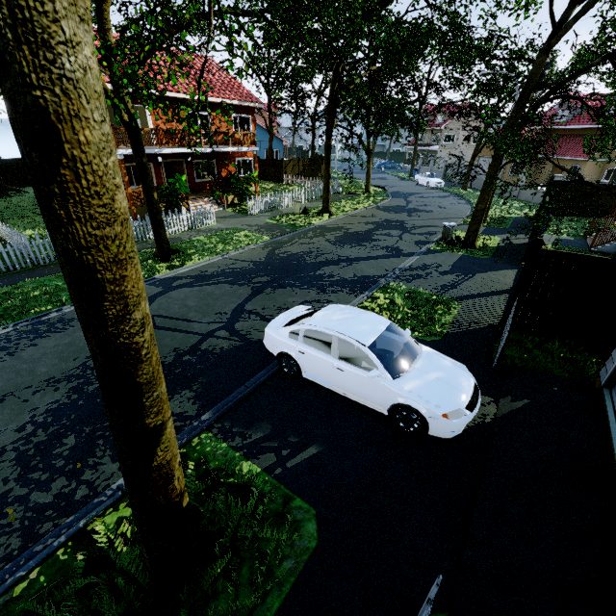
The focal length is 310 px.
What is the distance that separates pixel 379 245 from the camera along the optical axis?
1589 cm

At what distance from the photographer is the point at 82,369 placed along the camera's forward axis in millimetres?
7141

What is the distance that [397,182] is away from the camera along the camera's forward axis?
38.7m

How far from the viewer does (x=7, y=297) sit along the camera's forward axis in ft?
32.2

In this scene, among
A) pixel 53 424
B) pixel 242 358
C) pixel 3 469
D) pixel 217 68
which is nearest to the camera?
pixel 3 469

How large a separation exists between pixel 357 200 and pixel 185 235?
15697mm

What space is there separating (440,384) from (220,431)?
162 inches

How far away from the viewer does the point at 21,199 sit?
70.8ft

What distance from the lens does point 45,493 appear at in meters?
4.71

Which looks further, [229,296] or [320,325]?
[229,296]

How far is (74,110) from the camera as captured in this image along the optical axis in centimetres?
149

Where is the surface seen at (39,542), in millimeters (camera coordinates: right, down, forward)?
(-3631, 3175, 4172)

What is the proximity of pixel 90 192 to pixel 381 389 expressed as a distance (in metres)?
5.15

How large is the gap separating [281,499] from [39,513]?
3499 millimetres

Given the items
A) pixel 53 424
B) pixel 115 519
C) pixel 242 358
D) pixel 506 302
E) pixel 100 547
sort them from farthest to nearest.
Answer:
pixel 506 302, pixel 242 358, pixel 53 424, pixel 115 519, pixel 100 547

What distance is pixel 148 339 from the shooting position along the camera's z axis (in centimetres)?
225

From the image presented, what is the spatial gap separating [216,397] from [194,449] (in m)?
1.27

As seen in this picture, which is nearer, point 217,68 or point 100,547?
point 100,547

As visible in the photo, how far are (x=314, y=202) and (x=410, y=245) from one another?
37.5 ft

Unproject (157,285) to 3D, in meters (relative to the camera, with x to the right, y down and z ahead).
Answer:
(-5.46, -0.82, 11.16)

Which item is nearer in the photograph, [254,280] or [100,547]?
[100,547]

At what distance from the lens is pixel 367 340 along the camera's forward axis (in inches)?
233

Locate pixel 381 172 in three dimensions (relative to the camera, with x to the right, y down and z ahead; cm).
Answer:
(1168, -2146, 4888)
